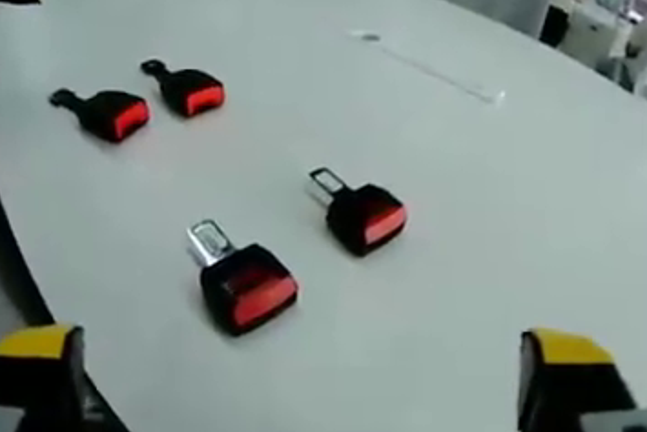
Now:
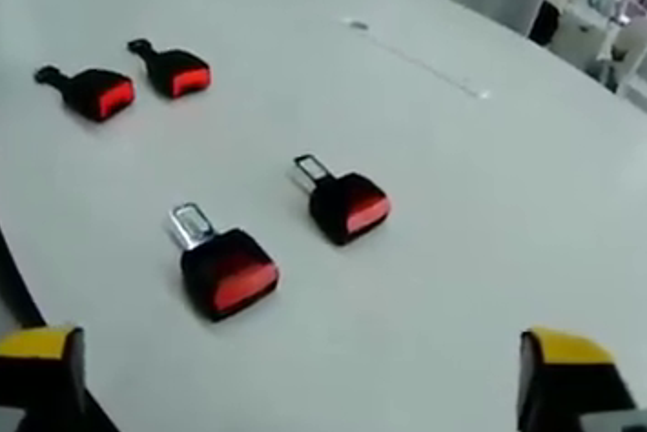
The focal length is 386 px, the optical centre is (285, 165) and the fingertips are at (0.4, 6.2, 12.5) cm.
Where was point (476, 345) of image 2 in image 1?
[494, 349]
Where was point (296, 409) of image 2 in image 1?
[317, 418]
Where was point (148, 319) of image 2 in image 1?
[169, 336]
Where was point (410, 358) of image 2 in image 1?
[430, 364]
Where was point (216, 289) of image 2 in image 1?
[236, 304]
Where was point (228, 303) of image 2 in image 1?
[248, 318]
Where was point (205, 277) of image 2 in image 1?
[224, 293]
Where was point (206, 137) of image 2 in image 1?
[222, 154]
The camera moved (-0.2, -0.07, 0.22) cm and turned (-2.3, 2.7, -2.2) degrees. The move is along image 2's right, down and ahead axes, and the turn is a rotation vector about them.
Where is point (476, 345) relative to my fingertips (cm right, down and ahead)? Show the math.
Match in image 1: (494, 349)
Lens distortion: too large to triangulate
Depth ~ 22.6 cm
Right of the camera ~ 13.4 cm
Down from the camera ~ 12.6 cm
From the fingertips = (right, down, depth) - fingertips = (13.4, 12.6, 22.6) - (0.4, 6.2, 12.5) = (13.0, 6.4, 10.1) cm
Is that point where the fingertips would close? no
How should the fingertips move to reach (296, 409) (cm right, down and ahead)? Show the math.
Match in image 1: (317, 418)
Lens distortion: too large to triangulate
Depth ~ 18.4 cm
Right of the camera ~ 0.6 cm
Down from the camera ~ 13.6 cm
From the fingertips = (right, down, depth) - fingertips = (0.6, 13.6, 18.4) - (0.4, 6.2, 12.5) = (0.2, 7.4, 5.9) cm
Is that point where the fingertips would close? no
